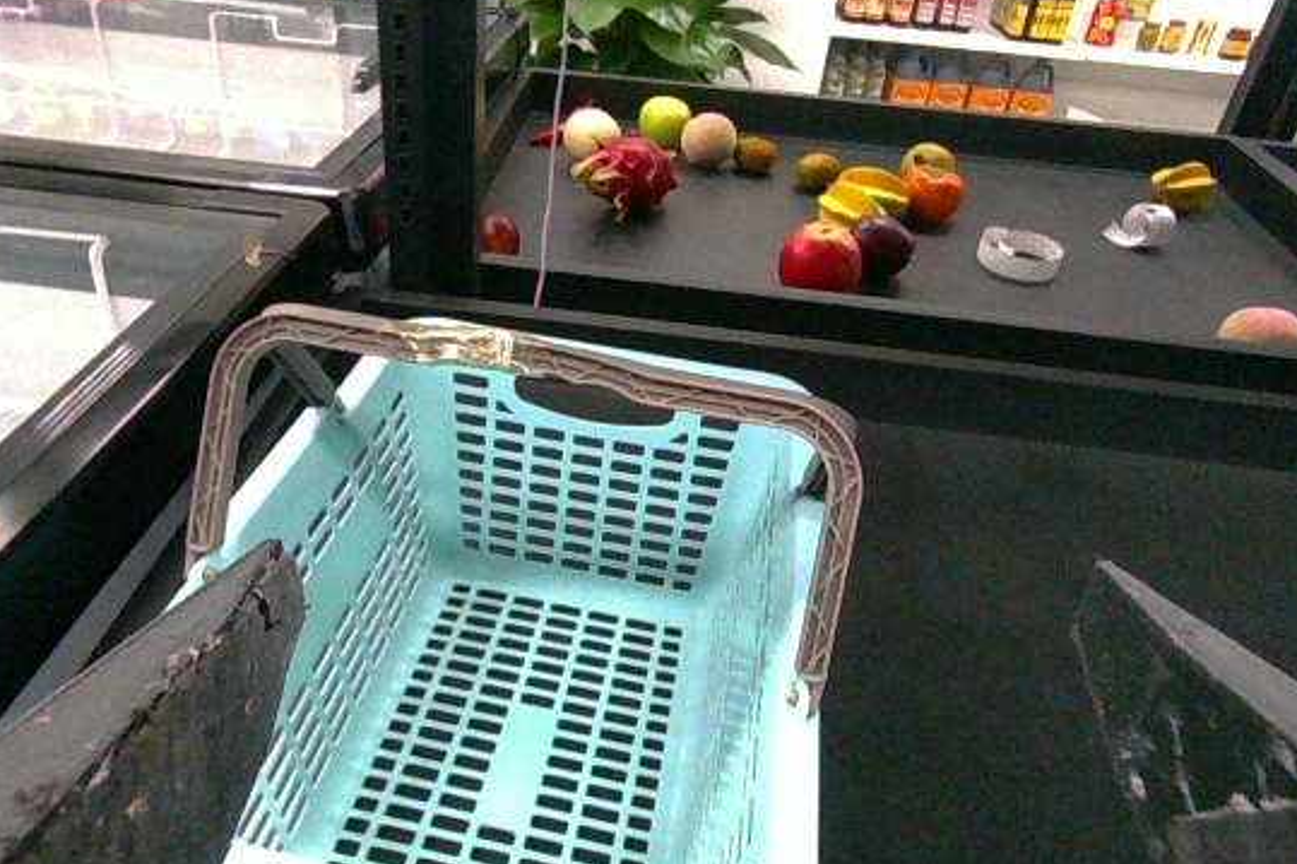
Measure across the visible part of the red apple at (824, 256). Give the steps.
Physical size ≈ 9.1 cm
Edge pixels: (780, 256), (860, 256)
Apparent size = 860 − 780 = 80 px
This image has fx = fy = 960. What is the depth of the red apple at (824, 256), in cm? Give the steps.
Depth = focal length × physical size / apparent size = 960 × 9.1 / 80 = 109.2 cm
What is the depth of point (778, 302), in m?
1.007
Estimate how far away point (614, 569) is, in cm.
70.0
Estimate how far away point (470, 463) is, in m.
0.672
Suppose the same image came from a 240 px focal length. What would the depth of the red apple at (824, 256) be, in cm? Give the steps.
Depth = focal length × physical size / apparent size = 240 × 9.1 / 80 = 27.3 cm
